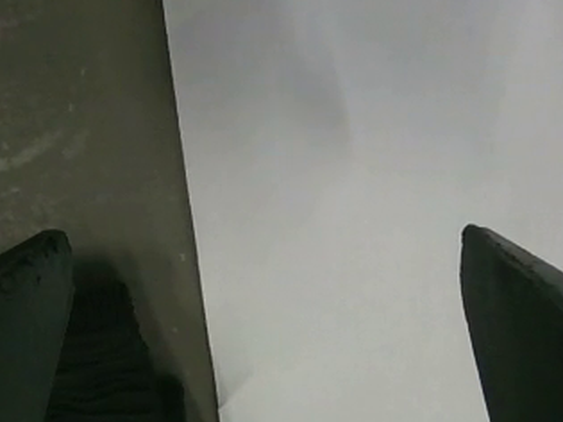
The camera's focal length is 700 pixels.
Input: How far is the point at (465, 13) from me, looking through this camera?
Options: 0.174 m | 0.320 m
Output: 0.174 m
Input: Please give distance of the point at (465, 13) from the point at (556, 84).
Options: 0.101 m | 0.034 m | 0.020 m | 0.059 m
Output: 0.034 m
Input: Tell me whether the point at (436, 188) is closer to the camera than the point at (95, 86).
Options: Yes | No
Output: No
